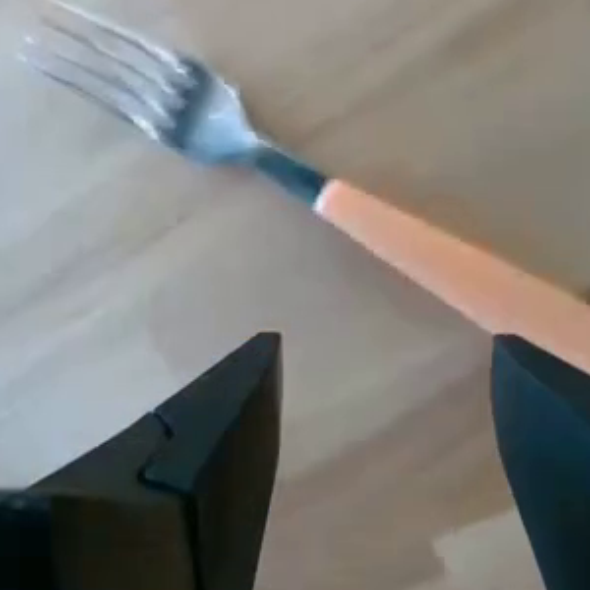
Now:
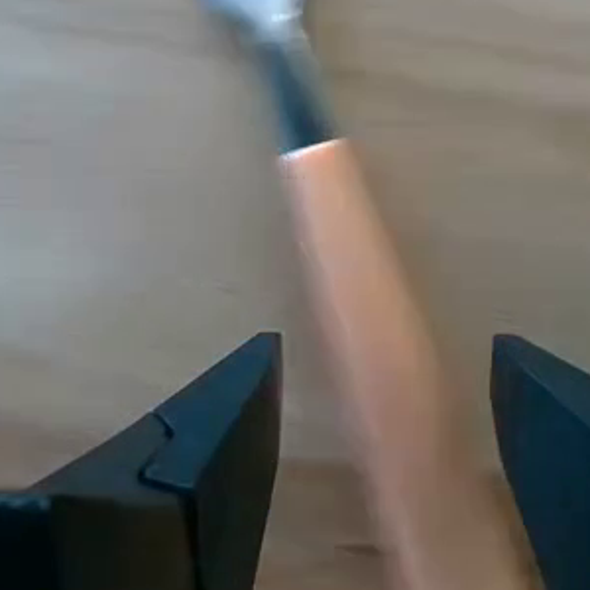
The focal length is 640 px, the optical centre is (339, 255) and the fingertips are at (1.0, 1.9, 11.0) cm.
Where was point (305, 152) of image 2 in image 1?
[325, 199]
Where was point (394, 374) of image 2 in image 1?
[494, 287]
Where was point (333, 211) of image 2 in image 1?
[368, 218]
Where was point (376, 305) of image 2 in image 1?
[439, 253]
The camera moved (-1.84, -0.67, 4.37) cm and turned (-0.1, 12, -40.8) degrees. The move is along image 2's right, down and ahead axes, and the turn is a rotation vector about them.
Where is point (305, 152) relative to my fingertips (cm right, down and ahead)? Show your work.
Match in image 1: (325, 199)
Lens distortion: small
Without the rotation = (325, 199) rotated by (0.1, -12, 40.8) degrees = (241, 155)
Parallax in x = 241 - 305 = -64 px
Pixels from centre = 241 - 339 = -98 px
Depth = (focal length * move right - pixels from centre * move ahead) / parallax = (640 * (-1.84) - (-98) * 4.37) / (-64) = (-1177.6 - (-428.26)) / (-64) = -749.34 / (-64) = 11.7 cm
Right of the camera = (x - centre x) * depth / focal length = (305 - 339) * 11.7 / 640 = -0.6 cm
Down from the camera = (y - centre y) * depth / focal length = (152 - 255) * 11.7 / 640 = -1.9 cm
Offset = (right, down, depth) - fingertips = (-0.6, -1.9, 11.7) - (1.0, 1.9, 11.0) = (-1.6, -3.8, 0.7) cm
Between the fingers? no
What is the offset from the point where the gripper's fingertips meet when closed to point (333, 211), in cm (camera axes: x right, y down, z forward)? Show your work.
Match in image 1: (368, 218)
Lens distortion: small
Without the rotation = (368, 218) rotated by (0.1, -12, 40.8) degrees = (262, 199)
Parallax in x = 262 - 333 = -71 px
Pixels from centre = 262 - 339 = -77 px
Depth = (focal length * move right - pixels from centre * move ahead) / parallax = (640 * (-1.84) - (-77) * 4.37) / (-71) = (-1177.6 - (-336.49)) / (-71) = -841.11 / (-71) = 11.8 cm
Right of the camera = (x - centre x) * depth / focal length = (333 - 339) * 11.8 / 640 = -0.1 cm
Down from the camera = (y - centre y) * depth / focal length = (211 - 255) * 11.8 / 640 = -0.8 cm
Offset = (right, down, depth) - fingertips = (-0.1, -0.8, 11.8) - (1.0, 1.9, 11.0) = (-1.1, -2.7, 0.8) cm
Between the fingers? no
